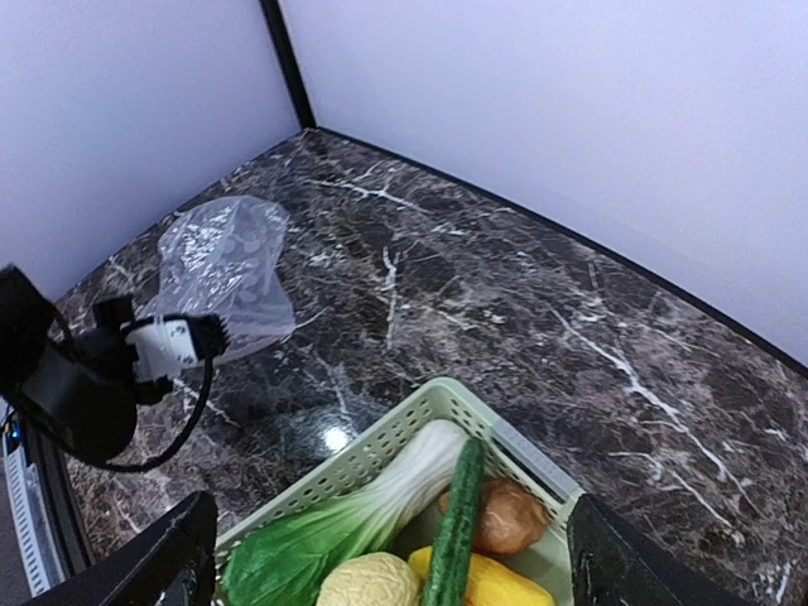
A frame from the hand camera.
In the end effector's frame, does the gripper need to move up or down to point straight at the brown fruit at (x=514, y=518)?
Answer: Down
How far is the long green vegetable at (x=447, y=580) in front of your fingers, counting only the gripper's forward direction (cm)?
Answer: 7.8 centimetres
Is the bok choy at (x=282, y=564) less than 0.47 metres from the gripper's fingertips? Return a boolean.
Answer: True
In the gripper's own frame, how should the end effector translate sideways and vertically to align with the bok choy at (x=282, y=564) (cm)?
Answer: 8.1 centimetres left, 19.8 centimetres down
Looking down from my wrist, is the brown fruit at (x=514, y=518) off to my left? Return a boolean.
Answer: False
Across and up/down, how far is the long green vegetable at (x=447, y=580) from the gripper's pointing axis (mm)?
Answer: 35 millimetres right, 178 millimetres down
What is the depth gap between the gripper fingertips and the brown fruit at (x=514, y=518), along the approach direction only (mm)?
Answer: 124 millimetres
